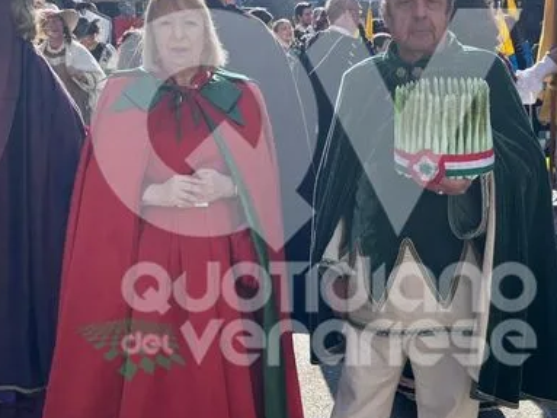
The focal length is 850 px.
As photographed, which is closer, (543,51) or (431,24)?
(431,24)

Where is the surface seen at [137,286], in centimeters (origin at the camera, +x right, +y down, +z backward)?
(-47, 26, -288)

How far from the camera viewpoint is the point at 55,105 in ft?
11.9

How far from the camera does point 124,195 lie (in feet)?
9.42

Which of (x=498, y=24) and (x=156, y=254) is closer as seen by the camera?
(x=156, y=254)

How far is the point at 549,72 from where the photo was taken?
5603 mm

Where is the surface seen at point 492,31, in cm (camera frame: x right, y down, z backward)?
(86, -71, -340)

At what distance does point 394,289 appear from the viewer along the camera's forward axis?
9.47 ft

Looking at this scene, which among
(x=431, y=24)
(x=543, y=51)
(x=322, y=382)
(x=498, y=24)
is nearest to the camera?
(x=431, y=24)

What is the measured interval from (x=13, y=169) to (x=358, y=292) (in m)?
1.58

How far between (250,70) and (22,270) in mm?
1709

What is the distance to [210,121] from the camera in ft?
9.60

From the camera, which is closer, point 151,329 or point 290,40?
point 151,329

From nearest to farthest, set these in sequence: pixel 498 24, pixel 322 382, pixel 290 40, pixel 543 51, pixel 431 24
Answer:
pixel 431 24 → pixel 498 24 → pixel 322 382 → pixel 543 51 → pixel 290 40

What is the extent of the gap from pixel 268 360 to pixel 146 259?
53cm

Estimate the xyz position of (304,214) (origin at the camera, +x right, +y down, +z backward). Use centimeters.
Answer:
(14, 3, -445)

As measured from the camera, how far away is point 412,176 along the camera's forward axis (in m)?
2.55

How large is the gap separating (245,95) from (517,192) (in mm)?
991

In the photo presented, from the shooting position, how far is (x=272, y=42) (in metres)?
4.74

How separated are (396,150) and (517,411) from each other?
7.18ft

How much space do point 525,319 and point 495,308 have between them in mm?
164

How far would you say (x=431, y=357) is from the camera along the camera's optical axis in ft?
9.63

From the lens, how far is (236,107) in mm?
2958
